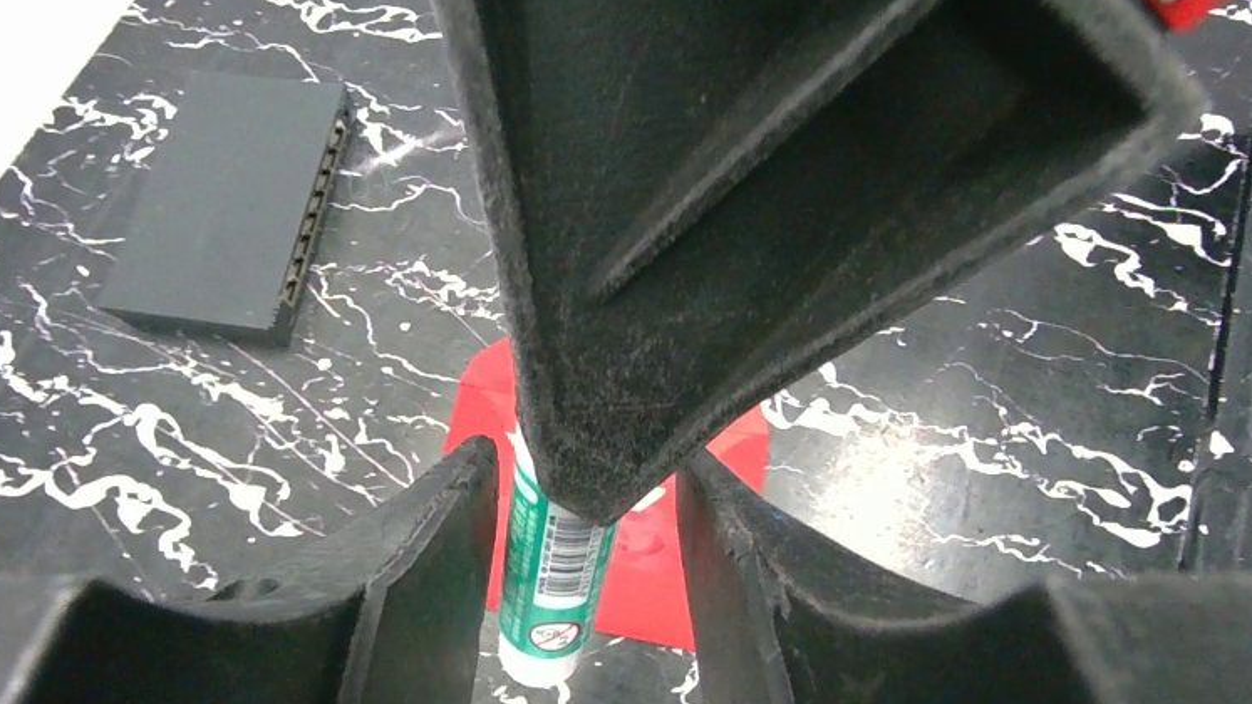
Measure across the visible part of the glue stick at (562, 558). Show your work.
Actual size ≈ 1.8 cm
Edges: (506, 556), (607, 561)
Size in pixels = √((607 − 506)² + (561 − 556)²) = 101 px
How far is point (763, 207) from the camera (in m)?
0.07
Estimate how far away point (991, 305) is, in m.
0.40
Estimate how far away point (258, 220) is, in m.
0.41
